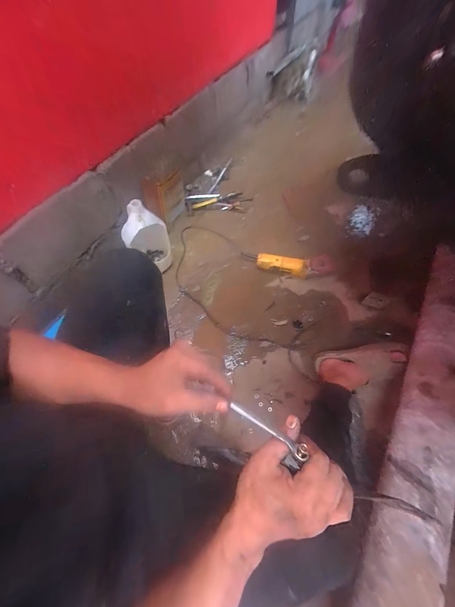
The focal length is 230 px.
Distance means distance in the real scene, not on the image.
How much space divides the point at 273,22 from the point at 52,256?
167.1 cm

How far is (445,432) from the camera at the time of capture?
46.7 cm

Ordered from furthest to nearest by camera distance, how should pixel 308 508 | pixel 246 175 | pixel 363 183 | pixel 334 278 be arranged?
1. pixel 246 175
2. pixel 363 183
3. pixel 334 278
4. pixel 308 508

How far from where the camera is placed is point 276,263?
930 mm

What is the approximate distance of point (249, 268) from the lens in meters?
0.99

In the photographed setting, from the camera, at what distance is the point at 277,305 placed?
0.90 meters

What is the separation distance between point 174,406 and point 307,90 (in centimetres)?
206.1

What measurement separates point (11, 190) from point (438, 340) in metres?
1.07

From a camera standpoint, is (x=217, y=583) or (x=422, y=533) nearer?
(x=217, y=583)

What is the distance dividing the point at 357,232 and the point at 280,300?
0.54 meters

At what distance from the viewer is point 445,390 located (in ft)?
1.65

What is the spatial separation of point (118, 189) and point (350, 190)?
1.03m

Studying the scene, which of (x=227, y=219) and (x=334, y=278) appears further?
(x=227, y=219)

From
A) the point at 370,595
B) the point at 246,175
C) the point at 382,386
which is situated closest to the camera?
the point at 370,595

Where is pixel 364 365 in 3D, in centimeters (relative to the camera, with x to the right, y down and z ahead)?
(40.1, 18.0, 67.7)

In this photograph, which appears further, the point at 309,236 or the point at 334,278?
the point at 309,236

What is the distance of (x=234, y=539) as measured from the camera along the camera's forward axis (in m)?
0.25

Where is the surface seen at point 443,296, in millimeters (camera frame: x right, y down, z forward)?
(611, -20, 654)

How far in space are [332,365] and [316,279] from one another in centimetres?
38.3

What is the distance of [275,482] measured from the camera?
24.4cm

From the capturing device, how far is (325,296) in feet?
2.94

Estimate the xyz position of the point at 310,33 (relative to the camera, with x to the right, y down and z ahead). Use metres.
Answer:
(0.539, -1.755, 1.487)

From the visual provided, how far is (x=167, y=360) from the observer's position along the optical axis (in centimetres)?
25.8
